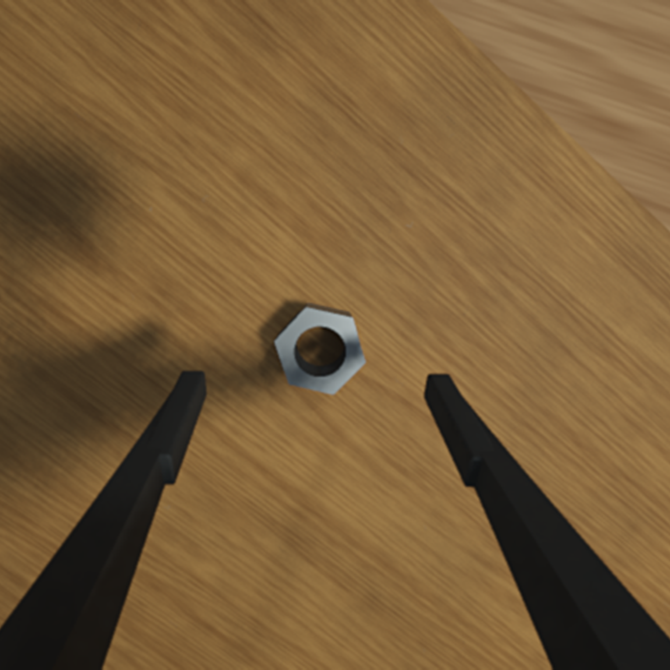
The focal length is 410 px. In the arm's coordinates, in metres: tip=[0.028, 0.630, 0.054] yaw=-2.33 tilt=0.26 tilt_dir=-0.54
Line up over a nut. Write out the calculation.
Nut: at (310, 371)
Going straight down, the gripper lands at: (318, 342)
Gap right in the image: about -0.002 m
Gap up in the image: about -0.011 m
Image right, in the arm's axes = (cos(yaw), sin(yaw)) = (cos(-2.33), sin(-2.33)) = (-0.688, -0.725)
Image up, in the arm's axes = (-sin(yaw), cos(yaw)) = (0.725, -0.688)
Move = gap right * image right + gap up * image up = -0.002 * (-0.688, -0.725) + (-0.011) * (0.725, -0.688) = (-0.007, 0.009) m
New position = tip + move = (0.028, 0.630) + (-0.007, 0.009) = (0.021, 0.639) m
Distance to move = sqrt((-0.007)^2 + 0.009^2) = 0.011 m
Lined up already (within 0.02 m)? 0.011 < 0.02, so yes
